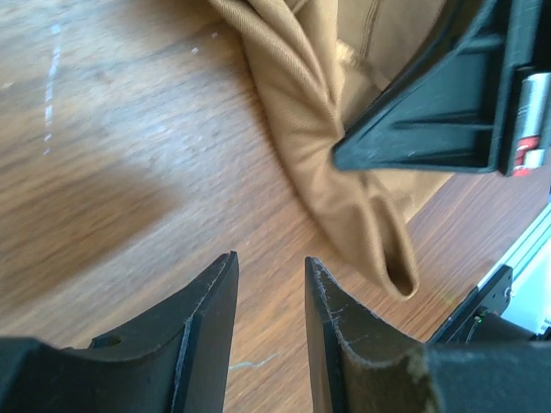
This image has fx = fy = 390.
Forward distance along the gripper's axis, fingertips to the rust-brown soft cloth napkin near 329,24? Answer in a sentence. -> The forward distance from the fingertips along the gripper's axis to the rust-brown soft cloth napkin near 329,24 is 11.7 cm.
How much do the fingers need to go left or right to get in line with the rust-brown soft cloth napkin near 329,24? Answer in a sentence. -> The off-center distance of the rust-brown soft cloth napkin near 329,24 from the gripper centerline is 2.8 cm right.
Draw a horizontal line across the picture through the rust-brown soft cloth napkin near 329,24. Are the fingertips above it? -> No.
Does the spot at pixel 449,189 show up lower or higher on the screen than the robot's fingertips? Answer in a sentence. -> In the shot, the spot at pixel 449,189 appears higher than the robot's fingertips.
